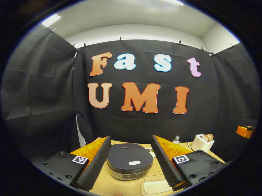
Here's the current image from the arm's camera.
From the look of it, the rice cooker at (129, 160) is 29.5 cm from the camera.
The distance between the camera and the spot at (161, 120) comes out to 80.5 cm.
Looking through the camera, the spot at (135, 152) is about 36.6 cm away.
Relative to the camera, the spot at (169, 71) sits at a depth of 80.1 cm.
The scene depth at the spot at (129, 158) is 31.3 cm.
